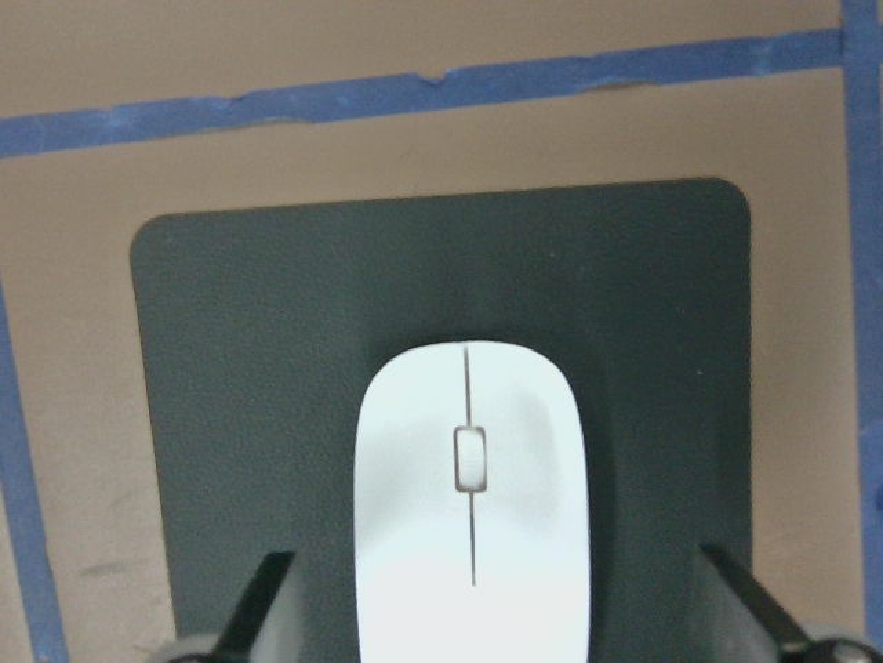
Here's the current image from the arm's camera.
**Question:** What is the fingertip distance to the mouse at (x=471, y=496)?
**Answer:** 1.7 cm

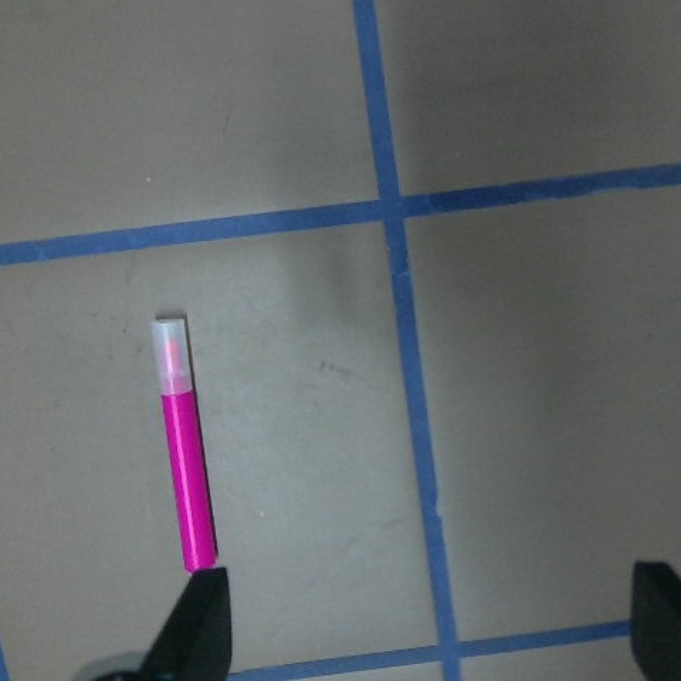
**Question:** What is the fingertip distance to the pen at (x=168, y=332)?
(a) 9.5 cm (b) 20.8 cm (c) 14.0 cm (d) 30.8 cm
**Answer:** (b)

